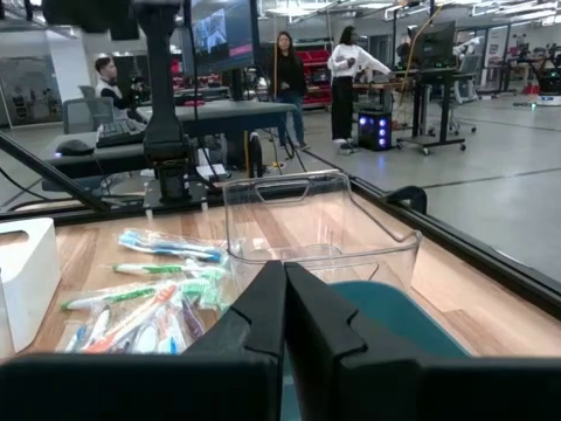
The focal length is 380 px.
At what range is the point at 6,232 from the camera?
476mm

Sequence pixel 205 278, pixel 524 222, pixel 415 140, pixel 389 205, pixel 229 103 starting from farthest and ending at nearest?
pixel 415 140
pixel 524 222
pixel 229 103
pixel 389 205
pixel 205 278

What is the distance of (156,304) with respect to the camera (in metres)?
0.412

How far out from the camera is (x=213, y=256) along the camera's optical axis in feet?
1.743

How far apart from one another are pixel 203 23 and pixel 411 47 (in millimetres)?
3885

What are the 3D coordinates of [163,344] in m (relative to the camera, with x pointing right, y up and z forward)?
(-0.112, -0.127, 0.350)

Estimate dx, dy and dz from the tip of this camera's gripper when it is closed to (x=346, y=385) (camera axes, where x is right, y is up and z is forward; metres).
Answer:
(0.009, -0.007, -0.052)

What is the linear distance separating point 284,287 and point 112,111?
3486mm

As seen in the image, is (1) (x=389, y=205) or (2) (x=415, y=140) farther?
(2) (x=415, y=140)

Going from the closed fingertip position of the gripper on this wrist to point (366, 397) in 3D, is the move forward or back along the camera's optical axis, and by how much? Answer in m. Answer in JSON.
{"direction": "back", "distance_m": 0.059}

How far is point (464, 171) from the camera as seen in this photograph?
12.951 feet

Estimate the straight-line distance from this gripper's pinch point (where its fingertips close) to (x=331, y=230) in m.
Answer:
0.511

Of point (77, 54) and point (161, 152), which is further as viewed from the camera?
point (77, 54)

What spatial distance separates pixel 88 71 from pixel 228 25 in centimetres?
403.1

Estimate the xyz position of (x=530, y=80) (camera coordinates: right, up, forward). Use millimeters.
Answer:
(3436, 1804, 5531)

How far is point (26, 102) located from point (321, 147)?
369.6 cm

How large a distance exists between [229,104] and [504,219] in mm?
2307

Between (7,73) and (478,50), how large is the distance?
19.523 feet

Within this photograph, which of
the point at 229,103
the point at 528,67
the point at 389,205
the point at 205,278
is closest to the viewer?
the point at 205,278

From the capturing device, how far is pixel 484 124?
568.8cm

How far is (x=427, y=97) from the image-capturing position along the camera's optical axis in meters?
4.740

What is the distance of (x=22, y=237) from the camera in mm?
488

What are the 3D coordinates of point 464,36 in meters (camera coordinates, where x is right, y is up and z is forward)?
(2.415, 2.292, 5.207)

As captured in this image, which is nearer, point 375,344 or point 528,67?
point 375,344

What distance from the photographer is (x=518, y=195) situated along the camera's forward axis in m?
3.220

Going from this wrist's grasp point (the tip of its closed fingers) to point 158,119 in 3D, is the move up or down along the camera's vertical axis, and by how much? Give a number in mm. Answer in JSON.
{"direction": "up", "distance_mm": 187}

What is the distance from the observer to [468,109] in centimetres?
616.9
